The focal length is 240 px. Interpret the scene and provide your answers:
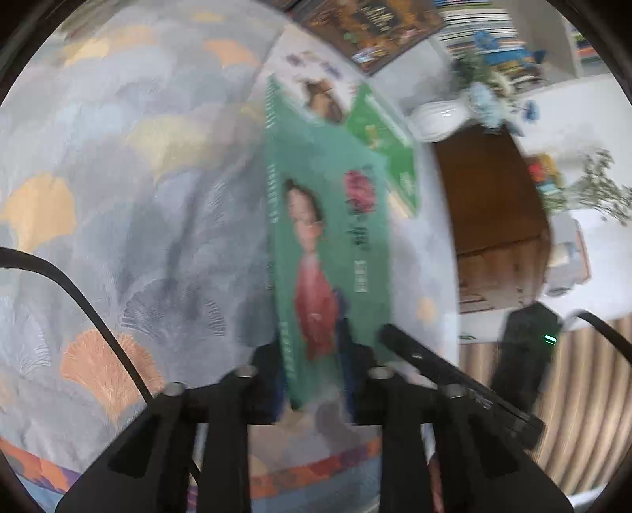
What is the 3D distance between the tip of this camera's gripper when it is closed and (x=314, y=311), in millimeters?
21

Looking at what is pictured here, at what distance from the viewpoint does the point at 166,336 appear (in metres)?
0.102

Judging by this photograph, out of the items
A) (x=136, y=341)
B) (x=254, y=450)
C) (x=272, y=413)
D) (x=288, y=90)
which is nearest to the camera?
(x=272, y=413)

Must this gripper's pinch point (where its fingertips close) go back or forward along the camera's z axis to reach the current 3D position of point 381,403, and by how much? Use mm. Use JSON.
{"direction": "back", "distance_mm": 61}

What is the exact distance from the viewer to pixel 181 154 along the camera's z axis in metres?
0.122

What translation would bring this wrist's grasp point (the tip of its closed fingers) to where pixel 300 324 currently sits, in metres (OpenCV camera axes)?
(-0.008, 0.001, 0.009)

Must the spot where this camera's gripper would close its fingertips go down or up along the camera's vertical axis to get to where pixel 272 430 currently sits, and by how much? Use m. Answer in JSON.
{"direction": "down", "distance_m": 0.072}

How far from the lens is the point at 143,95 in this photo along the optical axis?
0.103 metres

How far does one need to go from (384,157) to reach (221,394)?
305 millimetres

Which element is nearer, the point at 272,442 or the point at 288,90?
the point at 272,442

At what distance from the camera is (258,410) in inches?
2.66

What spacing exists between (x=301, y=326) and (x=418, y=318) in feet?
0.636

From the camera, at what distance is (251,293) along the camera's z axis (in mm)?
140

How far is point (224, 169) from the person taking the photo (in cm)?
14.1

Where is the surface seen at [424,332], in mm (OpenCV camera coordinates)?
(146, 91, 285)

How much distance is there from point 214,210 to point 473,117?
53.7cm

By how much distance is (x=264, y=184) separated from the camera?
0.526 feet

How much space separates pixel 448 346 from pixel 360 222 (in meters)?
0.289

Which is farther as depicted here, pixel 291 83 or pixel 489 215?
pixel 489 215

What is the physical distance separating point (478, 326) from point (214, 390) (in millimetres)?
1771

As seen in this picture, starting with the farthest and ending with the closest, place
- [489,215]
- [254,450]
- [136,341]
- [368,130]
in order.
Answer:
1. [489,215]
2. [368,130]
3. [254,450]
4. [136,341]

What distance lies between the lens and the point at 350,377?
82 mm

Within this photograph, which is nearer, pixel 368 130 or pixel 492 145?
pixel 368 130

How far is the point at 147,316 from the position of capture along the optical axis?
9.8 cm

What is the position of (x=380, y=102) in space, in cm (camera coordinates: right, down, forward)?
(12.2, -29.0, 35.6)

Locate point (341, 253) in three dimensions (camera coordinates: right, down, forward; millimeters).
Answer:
(23, -8, 195)

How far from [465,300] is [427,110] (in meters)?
0.880
